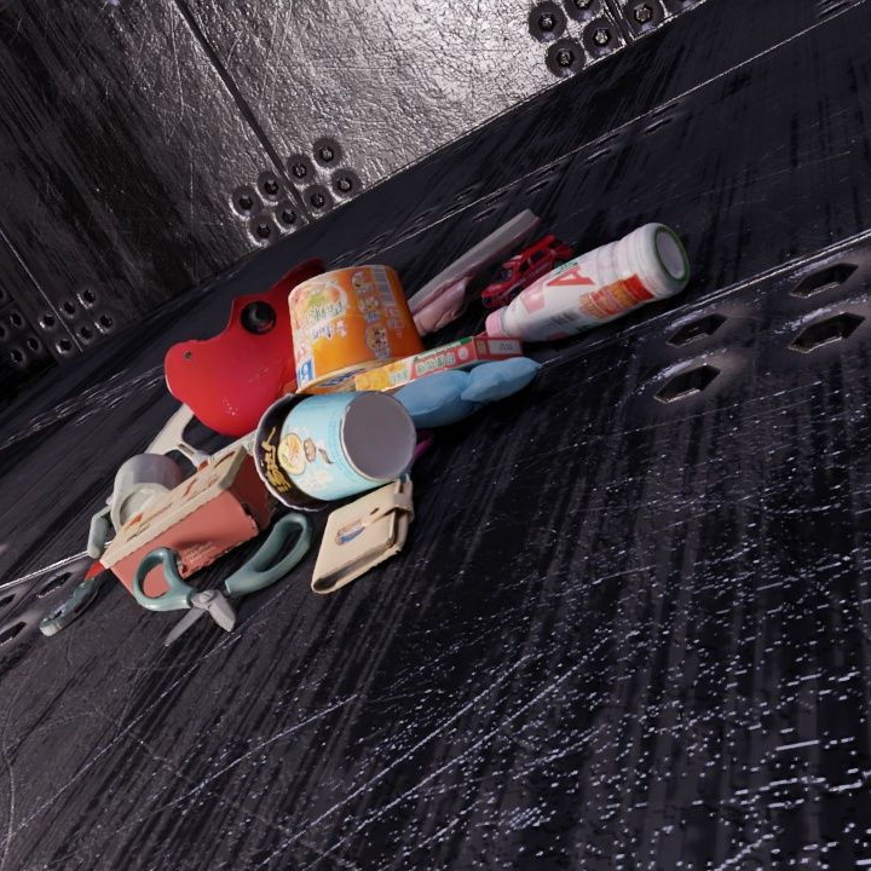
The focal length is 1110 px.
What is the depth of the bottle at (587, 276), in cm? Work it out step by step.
Opposite edges: (488, 335), (684, 245)
Actual size parallel to the image plane ≈ 20.2 cm
Apparent size = √((684 − 488)² + (335 − 245)²) = 216 px
Depth = focal length × actual size ÷ apparent size = 1110 × 20.2 ÷ 216 = 103.8 cm
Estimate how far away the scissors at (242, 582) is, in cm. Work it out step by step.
Opposite edges: (131, 590), (311, 542)
Actual size parallel to the image plane ≈ 16.4 cm
Apparent size = √((311 − 131)² + (590 − 542)²) = 186 px
Depth = focal length × actual size ÷ apparent size = 1110 × 16.4 ÷ 186 = 97.9 cm
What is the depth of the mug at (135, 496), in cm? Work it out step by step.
Opposite edges: (87, 550), (178, 464)
Actual size parallel to the image plane ≈ 14.1 cm
Apparent size = √((178 − 87)² + (550 − 464)²) = 125 px
Depth = focal length × actual size ÷ apparent size = 1110 × 14.1 ÷ 125 = 125.2 cm
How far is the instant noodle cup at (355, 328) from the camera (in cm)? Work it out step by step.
Opposite edges: (292, 340), (408, 302)
Actual size parallel to the image plane ≈ 13.1 cm
Apparent size = √((408 − 292)² + (340 − 302)²) = 122 px
Depth = focal length × actual size ÷ apparent size = 1110 × 13.1 ÷ 122 = 119.2 cm
